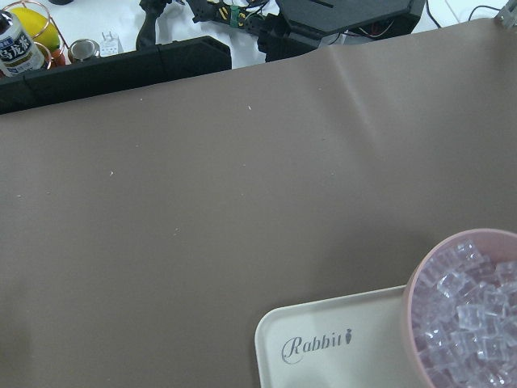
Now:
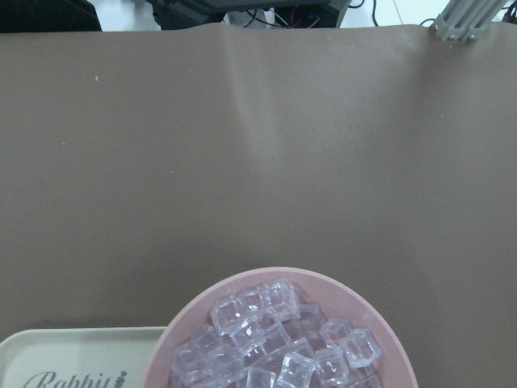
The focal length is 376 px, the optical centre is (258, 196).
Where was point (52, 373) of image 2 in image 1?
[299, 337]
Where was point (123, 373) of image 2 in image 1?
[349, 330]
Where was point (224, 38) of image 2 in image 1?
[335, 57]
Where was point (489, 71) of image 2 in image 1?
out of view
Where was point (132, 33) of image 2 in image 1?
[264, 65]
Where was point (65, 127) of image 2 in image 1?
[240, 152]
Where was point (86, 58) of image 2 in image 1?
[236, 93]
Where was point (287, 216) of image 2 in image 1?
[428, 194]
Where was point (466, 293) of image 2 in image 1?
out of view
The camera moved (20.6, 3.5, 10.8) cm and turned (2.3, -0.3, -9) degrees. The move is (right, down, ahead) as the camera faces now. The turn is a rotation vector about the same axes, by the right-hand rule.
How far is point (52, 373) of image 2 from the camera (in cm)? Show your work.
Match in image 1: (299, 337)
Lens distortion: small
Corrected for the turn = (299, 337) rotated by (-2.3, 0.3, 9) degrees = (278, 359)
Shift in x = 278 - 52 = 226 px
Pixels from centre = 278 - 258 = 20 px
Depth = (focal length · move right - pixels from centre · move ahead) / shift = (376 · 20.6 - 20 · 10.8) / 226 = (7745.6 - 216) / 226 = 7529.6 / 226 = 33.3 cm
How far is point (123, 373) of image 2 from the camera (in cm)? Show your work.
Match in image 1: (349, 330)
Lens distortion: small
Corrected for the turn = (349, 330) rotated by (-2.3, 0.3, 9) degrees = (329, 360)
Shift in x = 329 - 123 = 206 px
Pixels from centre = 329 - 258 = 71 px
Depth = (focal length · move right - pixels from centre · move ahead) / shift = (376 · 20.6 - 71 · 10.8) / 206 = (7745.6 - 766.8) / 206 = 6978.8 / 206 = 33.9 cm
